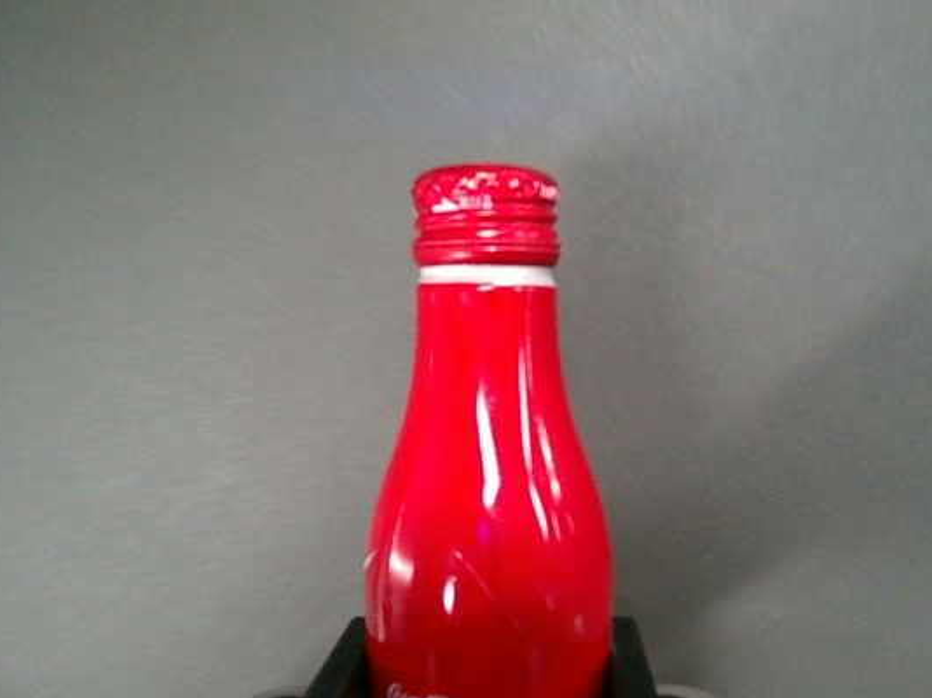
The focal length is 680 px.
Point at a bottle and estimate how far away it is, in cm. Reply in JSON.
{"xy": [489, 557], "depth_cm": 11.0}
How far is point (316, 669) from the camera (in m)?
0.199
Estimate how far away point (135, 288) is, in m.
0.184
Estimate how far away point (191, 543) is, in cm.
19.5
